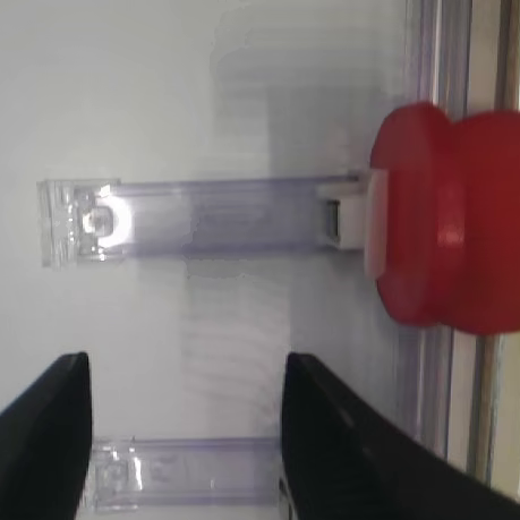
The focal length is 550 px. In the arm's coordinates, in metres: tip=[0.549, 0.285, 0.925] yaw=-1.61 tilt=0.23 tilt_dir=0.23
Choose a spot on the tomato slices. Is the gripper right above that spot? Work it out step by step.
Tomato slices: pixel (459, 214)
Spot straight below the gripper: (201, 260)
Error right in the image ≈ 0.081 m
Error up in the image ≈ 0.029 m
Image right, in the arm's axes = (cos(yaw), sin(yaw)) = (cos(-1.61), sin(-1.61)) = (-0.039, -0.999)
Image up, in the arm's axes = (-sin(yaw), cos(yaw)) = (0.999, -0.039)
Move = error right × image right + error up × image up = 0.081 × (-0.039, -0.999) + 0.029 × (0.999, -0.039) = (0.026, -0.082) m
New position = tip + move = (0.549, 0.285) + (0.026, -0.082) = (0.575, 0.203) m
Length of the move = √(0.026² + (-0.082)²) = 0.086 m
Lined up (within 0.02 m)? 0.086 ≥ 0.02, so no
